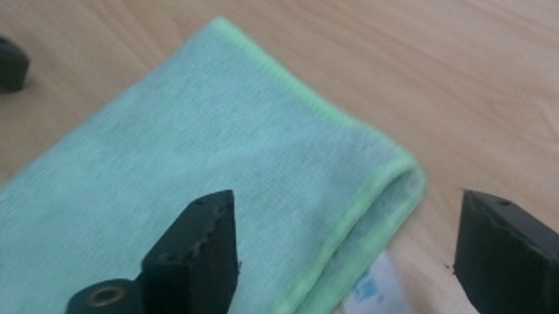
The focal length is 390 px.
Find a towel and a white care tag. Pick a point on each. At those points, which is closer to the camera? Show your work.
Towel: pixel (219, 126), depth ≈ 15.5 cm
White care tag: pixel (375, 304), depth ≈ 12.9 cm
Depths: 12.9 < 15.5
Closer to the camera: white care tag
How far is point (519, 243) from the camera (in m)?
0.074
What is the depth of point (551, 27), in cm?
18.4
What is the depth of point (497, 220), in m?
0.081
